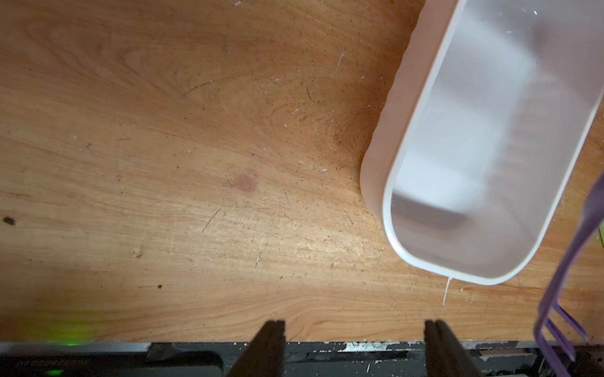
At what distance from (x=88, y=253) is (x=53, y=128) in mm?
71

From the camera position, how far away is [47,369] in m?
0.215

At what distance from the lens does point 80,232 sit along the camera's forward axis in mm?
202

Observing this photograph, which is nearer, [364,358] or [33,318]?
[33,318]

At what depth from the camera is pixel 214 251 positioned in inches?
8.86

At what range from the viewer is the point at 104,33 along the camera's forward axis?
0.581ft

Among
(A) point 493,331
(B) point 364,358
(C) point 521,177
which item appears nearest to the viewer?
(C) point 521,177

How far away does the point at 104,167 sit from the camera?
0.642 ft

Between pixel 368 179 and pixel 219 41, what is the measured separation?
126 millimetres

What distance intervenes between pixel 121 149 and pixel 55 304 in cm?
9.6

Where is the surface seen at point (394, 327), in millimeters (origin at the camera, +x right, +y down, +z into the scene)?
(91, 125, 288)

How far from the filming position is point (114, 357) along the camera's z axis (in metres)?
0.228

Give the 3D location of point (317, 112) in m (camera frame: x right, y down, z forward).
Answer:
(0.013, -0.052, 0.216)

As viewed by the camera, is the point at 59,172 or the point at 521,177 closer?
the point at 59,172

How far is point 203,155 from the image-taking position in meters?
0.206

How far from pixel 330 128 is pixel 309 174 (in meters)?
0.036

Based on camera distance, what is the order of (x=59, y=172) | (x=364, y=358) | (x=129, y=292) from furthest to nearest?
(x=364, y=358) > (x=129, y=292) > (x=59, y=172)

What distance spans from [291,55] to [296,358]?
0.231 meters

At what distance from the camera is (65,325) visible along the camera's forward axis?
214mm

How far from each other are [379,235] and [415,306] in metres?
0.091

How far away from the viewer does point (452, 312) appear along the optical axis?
0.306 metres

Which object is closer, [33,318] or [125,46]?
[125,46]

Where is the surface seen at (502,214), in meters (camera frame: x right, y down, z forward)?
(0.182, 0.022, 0.247)
